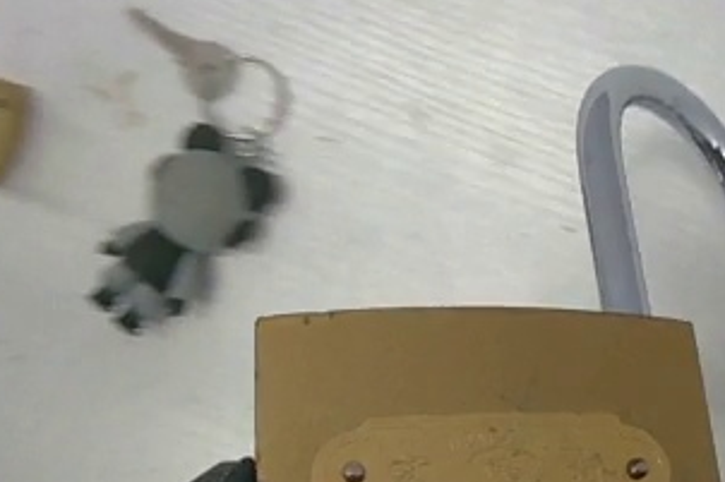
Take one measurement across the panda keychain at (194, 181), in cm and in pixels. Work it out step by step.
True size ≈ 7.4 cm
Edges: (176, 314), (214, 44)
Size in the image = √((214 - 176)² + (314 - 44)²) = 273 px
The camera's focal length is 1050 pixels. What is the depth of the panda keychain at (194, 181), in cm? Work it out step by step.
Distance = focal length · true size / size in the image = 1050 · 7.4 / 273 = 28.5 cm
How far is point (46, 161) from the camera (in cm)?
29.1
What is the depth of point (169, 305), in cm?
27.8
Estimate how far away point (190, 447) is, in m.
0.294
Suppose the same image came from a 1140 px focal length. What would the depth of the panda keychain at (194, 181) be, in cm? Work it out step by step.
Distance = focal length · true size / size in the image = 1140 · 7.4 / 273 = 30.9 cm
